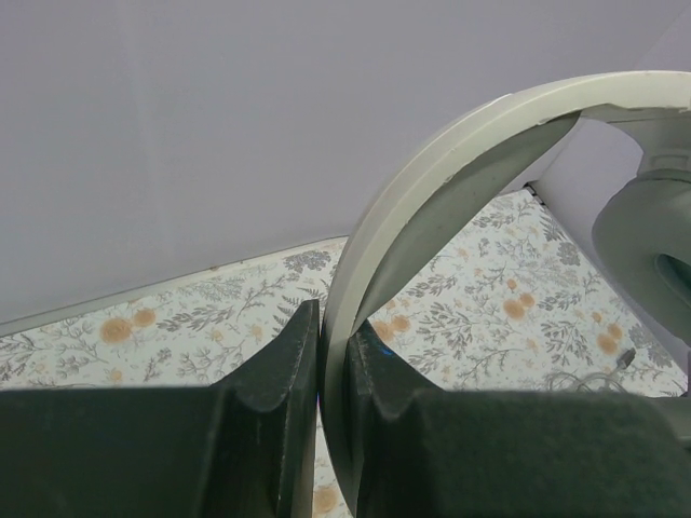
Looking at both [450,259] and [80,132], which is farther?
[450,259]

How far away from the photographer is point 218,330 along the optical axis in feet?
2.032

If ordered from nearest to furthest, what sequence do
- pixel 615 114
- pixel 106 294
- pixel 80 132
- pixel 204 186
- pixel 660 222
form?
1. pixel 615 114
2. pixel 660 222
3. pixel 80 132
4. pixel 204 186
5. pixel 106 294

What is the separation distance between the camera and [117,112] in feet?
1.363

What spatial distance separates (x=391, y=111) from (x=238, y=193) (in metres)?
0.240

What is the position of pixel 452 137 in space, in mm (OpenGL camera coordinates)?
(31, 33, -111)

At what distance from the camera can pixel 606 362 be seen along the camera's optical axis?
0.736 metres

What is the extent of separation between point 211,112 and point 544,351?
642mm

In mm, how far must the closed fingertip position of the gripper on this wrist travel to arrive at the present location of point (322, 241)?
605

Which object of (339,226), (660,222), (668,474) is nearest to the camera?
(668,474)

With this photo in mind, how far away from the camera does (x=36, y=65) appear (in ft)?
1.150

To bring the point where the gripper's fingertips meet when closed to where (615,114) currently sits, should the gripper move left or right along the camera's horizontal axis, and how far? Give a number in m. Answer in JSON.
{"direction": "right", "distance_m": 0.079}

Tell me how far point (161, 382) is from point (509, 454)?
0.604 m

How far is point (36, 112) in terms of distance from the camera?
38.1 cm

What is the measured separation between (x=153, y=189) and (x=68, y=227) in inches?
4.27

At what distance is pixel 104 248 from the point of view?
555 millimetres

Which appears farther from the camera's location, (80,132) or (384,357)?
(80,132)

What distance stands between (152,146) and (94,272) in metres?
0.227

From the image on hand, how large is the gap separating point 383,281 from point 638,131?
0.294 ft

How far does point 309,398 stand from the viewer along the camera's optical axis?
0.097m

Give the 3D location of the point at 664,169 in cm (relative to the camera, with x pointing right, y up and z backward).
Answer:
(10.4, 3.0, -13.3)

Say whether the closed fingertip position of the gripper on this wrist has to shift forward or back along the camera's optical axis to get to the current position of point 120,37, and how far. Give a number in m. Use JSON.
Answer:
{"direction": "forward", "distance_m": 0.213}

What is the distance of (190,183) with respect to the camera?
534 millimetres

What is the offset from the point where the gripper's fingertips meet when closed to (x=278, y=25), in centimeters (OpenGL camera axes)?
(-5.7, 25.3, -26.6)

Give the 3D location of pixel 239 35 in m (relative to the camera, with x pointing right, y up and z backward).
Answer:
(-0.095, 0.221, -0.406)

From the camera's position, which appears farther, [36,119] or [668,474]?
[36,119]

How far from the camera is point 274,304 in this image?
0.663 metres
